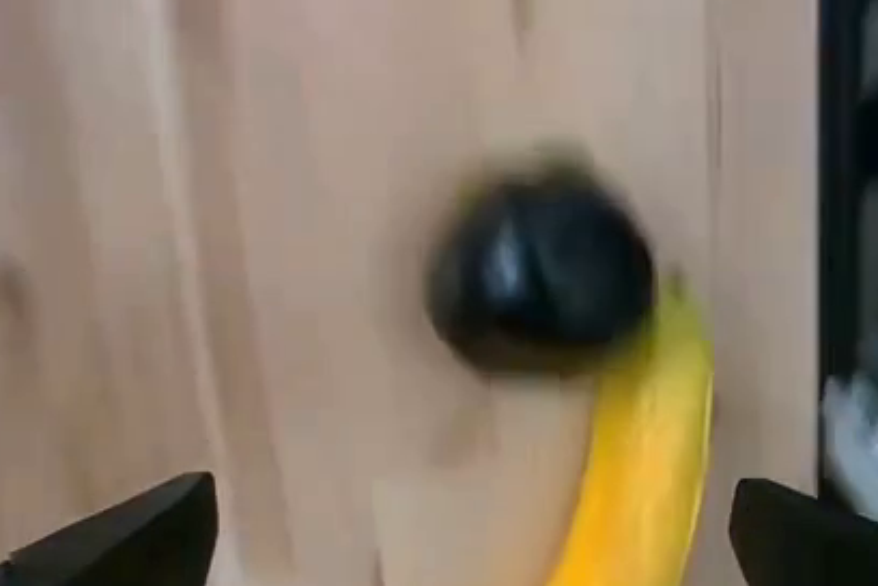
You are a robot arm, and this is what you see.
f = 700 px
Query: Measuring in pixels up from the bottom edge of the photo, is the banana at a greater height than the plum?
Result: No
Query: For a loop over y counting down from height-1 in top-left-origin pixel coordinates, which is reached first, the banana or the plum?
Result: The banana
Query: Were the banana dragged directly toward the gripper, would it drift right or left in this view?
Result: Left
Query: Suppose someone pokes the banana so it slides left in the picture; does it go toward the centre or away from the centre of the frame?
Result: Toward the centre
